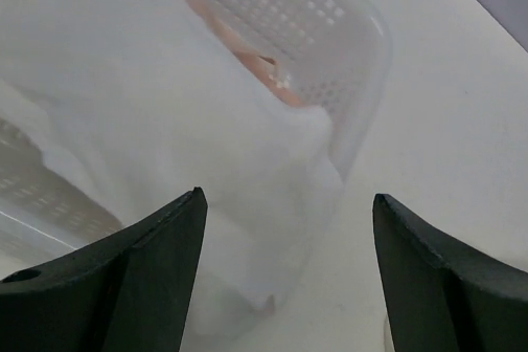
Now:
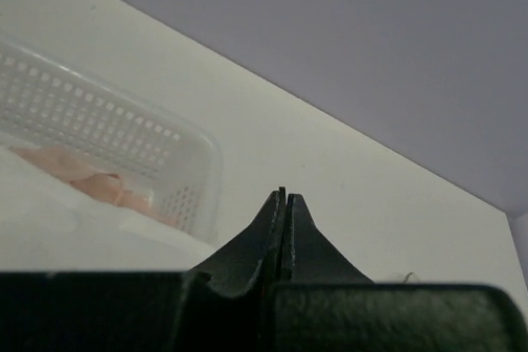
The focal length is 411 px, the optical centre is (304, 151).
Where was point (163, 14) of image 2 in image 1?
out of view
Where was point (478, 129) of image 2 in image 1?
out of view
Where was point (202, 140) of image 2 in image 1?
[371, 24]
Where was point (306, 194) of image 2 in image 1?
[463, 127]
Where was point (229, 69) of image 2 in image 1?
out of view
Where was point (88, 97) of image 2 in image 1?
out of view
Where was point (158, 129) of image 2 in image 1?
out of view
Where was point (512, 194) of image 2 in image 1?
out of view
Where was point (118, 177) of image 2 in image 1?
[255, 48]
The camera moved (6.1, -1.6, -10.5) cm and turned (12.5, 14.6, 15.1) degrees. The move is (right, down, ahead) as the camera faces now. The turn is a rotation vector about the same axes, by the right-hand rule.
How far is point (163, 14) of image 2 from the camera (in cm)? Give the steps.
In image 1: out of view, so can't triangulate
Depth ~ 63.2 cm
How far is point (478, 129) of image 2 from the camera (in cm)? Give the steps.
In image 1: out of view, so can't triangulate
Depth ~ 79.3 cm
